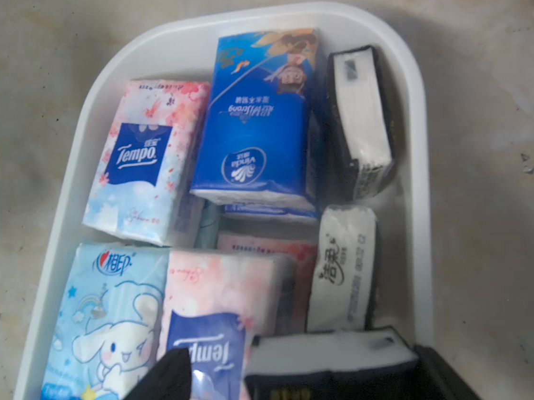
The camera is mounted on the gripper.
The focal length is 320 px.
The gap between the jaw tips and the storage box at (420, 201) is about 65 millimetres.
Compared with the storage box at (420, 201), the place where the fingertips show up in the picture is lower.
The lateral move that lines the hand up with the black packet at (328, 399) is 10 millimetres to the right.
